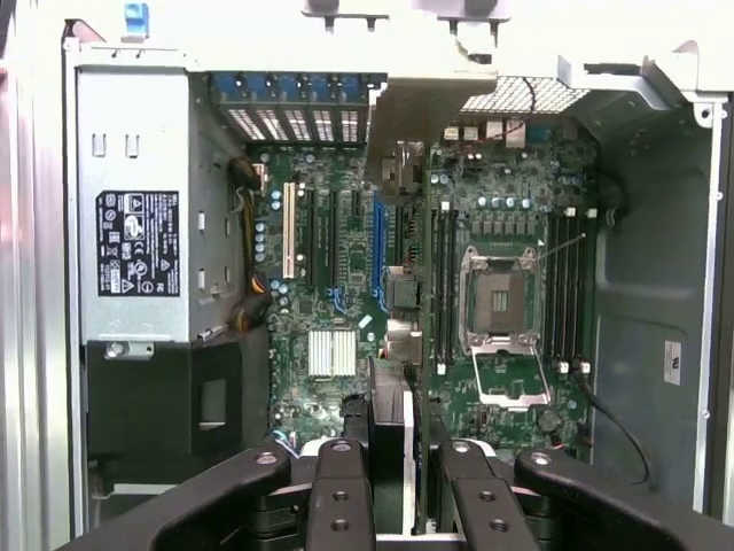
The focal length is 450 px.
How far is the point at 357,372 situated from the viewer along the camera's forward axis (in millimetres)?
427

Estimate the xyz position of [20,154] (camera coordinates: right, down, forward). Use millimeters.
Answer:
(-341, -125, 440)

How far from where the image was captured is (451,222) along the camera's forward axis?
1.377ft

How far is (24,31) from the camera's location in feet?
1.403

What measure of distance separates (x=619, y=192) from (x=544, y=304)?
12.0 centimetres

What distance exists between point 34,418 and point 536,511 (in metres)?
0.509

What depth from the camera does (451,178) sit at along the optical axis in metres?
0.423

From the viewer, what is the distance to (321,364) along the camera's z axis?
0.421 metres

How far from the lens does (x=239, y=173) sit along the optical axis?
0.353m

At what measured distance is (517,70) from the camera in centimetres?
27.2

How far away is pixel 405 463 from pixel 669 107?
0.301 meters

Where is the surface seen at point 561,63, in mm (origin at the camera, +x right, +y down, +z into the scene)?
(121, -134, 276)

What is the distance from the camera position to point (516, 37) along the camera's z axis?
1.440 ft

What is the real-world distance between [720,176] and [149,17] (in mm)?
372

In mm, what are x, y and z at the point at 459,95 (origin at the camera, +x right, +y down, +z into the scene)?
(21, -41, 100)

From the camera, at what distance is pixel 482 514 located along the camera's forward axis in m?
0.079

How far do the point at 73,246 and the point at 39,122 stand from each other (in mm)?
259

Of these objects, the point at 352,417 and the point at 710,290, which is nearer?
the point at 352,417

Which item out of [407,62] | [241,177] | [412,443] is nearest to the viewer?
[407,62]

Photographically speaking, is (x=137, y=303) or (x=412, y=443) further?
(x=137, y=303)

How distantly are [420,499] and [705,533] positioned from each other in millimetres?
60

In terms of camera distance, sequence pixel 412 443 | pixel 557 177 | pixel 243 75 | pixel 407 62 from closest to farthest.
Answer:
pixel 407 62
pixel 412 443
pixel 243 75
pixel 557 177
